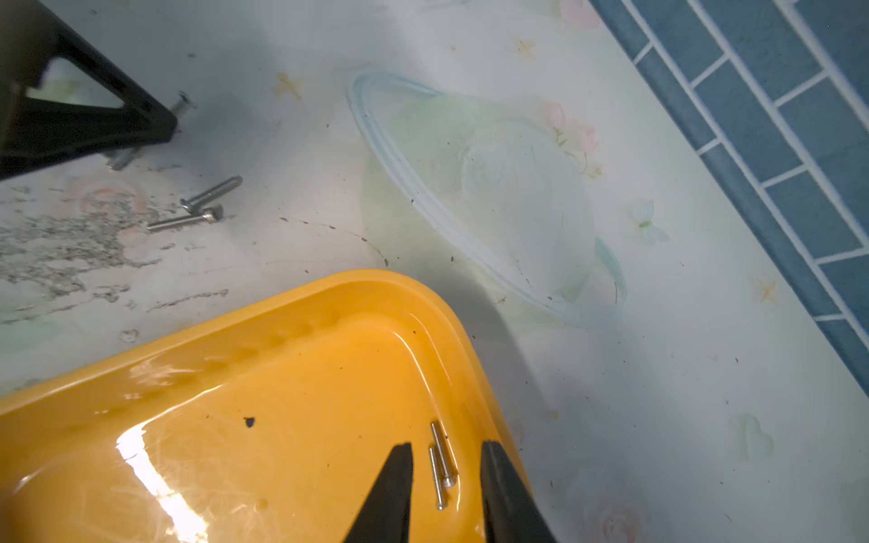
- How far ahead along the tool axis is the screw near (191, 204) from the TCP?
- 12.7 centimeters.
- In the gripper's own frame, what is the left/right and up/down move toward the screw near (191, 204)?
- That's 15.7 centimeters left and 4.3 centimeters up.
